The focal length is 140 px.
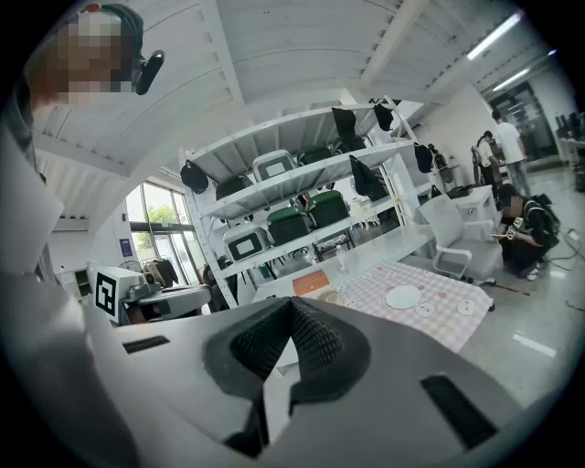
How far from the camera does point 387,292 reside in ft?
1.85

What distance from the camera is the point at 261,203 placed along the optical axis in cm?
132.3

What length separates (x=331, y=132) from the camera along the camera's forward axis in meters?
1.21

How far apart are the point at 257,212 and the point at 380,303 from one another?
133.5 cm

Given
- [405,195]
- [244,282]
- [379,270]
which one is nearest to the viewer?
[379,270]

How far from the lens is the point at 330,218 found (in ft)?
3.30

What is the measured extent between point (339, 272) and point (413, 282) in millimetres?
558

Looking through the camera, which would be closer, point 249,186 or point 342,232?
point 249,186

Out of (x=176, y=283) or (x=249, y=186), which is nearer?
(x=249, y=186)

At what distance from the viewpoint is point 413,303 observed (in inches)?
16.51

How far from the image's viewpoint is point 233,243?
97.0 centimetres

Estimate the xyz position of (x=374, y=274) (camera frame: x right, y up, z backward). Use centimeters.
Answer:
(50.7, -28.0, -77.3)

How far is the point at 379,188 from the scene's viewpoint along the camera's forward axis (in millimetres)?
2306

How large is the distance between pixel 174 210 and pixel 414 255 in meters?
7.42

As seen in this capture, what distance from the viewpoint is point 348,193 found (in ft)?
13.21

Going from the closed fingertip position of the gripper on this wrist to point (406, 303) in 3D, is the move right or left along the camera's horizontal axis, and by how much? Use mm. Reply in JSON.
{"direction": "right", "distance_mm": 480}

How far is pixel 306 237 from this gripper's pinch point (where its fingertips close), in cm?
73.8

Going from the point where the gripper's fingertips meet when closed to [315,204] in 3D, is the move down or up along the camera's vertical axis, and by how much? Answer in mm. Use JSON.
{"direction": "up", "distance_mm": 245}

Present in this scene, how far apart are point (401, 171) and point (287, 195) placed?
1438 mm

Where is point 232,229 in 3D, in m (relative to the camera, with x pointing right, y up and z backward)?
(-0.459, 0.002, -0.982)

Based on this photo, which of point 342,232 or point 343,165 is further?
point 342,232

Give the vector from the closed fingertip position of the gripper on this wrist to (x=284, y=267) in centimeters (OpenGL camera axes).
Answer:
(-23.1, -92.0, -341.2)

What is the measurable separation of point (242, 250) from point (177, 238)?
18.093 ft

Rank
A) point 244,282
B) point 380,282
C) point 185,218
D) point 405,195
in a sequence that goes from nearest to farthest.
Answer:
point 380,282, point 405,195, point 244,282, point 185,218

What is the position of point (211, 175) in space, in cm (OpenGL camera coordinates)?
(-79.4, 52.4, -116.4)

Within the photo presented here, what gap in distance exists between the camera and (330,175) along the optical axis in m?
1.22

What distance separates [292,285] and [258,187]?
2.695 ft
